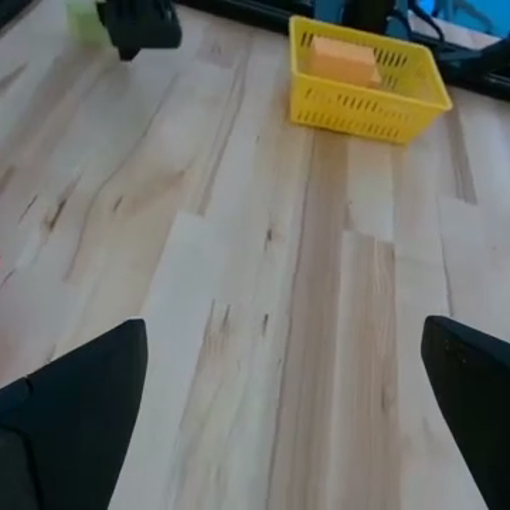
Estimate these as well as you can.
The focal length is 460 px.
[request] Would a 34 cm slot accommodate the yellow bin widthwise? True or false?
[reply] True
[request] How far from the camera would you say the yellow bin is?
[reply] 42.7 cm
